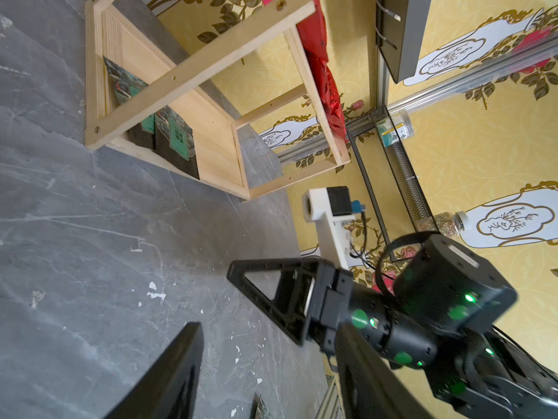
Query: Is the separation between the spot at pixel column 448, row 214 and the camera under 40 centimeters? Format: JSON
Result: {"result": false}
Query: Is the separation between the spot at pixel column 395, row 67 and the camera under 40 centimeters? Format: JSON
Result: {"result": false}
Query: Is the separation between the spot at pixel column 376, row 256 and the camera under 30 centimeters? Format: JSON
Result: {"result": false}
Query: Is the separation between the spot at pixel column 212, row 181 and the camera under 20 centimeters? Format: JSON
Result: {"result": false}
Query: Is the separation between the spot at pixel column 479, row 89 and the camera under 38 centimeters? Format: JSON
Result: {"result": false}
